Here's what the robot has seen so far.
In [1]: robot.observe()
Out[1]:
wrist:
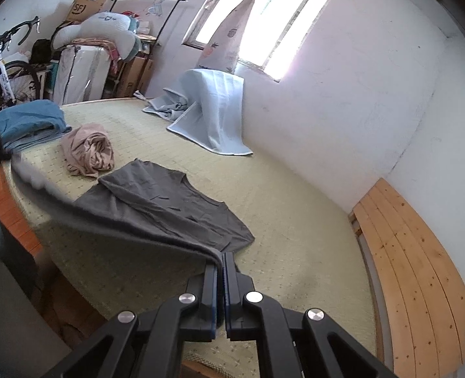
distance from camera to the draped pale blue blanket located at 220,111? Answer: 117.5 centimeters
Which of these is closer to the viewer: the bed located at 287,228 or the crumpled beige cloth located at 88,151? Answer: the crumpled beige cloth
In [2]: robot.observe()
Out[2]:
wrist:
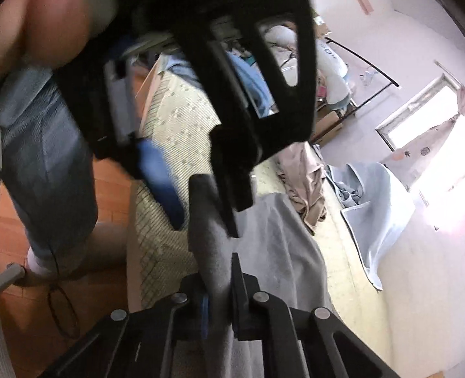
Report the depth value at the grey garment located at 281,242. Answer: 27.7 centimeters
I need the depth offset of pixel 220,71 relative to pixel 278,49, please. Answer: -100.0 centimeters
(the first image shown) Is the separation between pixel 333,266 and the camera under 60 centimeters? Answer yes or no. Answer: no
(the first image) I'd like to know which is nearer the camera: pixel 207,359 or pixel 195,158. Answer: pixel 207,359
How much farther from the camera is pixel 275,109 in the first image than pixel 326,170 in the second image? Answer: 31.9 centimeters
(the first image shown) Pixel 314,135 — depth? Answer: 139.6 centimeters
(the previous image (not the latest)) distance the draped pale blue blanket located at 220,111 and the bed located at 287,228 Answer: 80.4 centimeters
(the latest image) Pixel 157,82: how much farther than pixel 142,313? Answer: 27.3 centimeters
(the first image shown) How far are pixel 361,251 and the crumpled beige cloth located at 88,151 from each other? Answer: 152.5 centimeters
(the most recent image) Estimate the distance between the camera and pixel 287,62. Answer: 97.9 centimeters
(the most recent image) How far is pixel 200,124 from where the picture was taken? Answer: 35.4 centimeters
